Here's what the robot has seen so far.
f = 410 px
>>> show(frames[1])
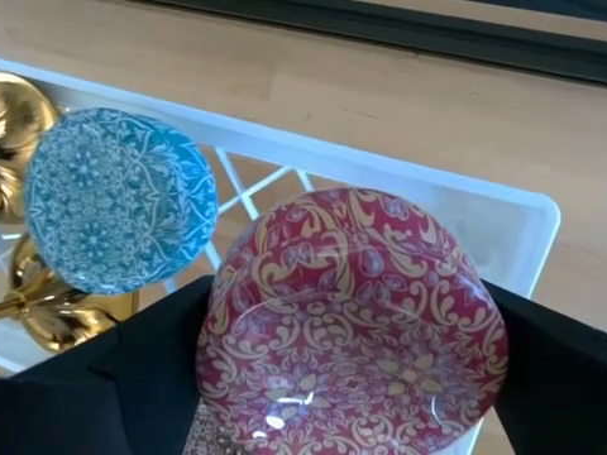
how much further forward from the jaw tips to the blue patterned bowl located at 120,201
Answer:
Roughly 2.8 cm ahead of the tips.
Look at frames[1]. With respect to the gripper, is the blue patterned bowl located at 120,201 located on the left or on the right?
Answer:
Easy: left.
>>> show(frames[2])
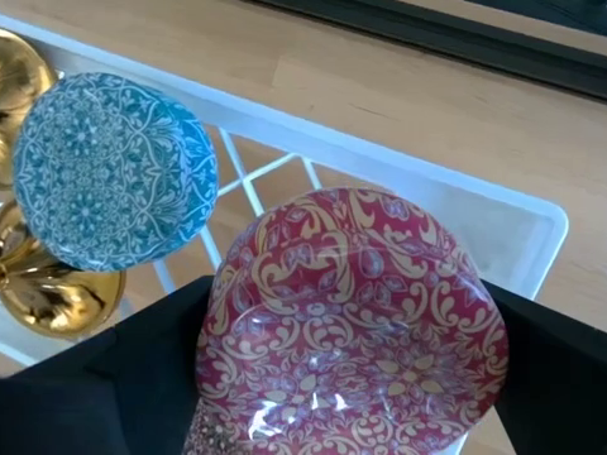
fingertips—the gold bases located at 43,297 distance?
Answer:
Approximately 12.8 cm.
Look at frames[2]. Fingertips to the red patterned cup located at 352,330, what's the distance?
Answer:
approx 2.6 cm
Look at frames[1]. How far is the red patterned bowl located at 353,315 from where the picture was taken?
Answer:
Its depth is about 8.1 cm.
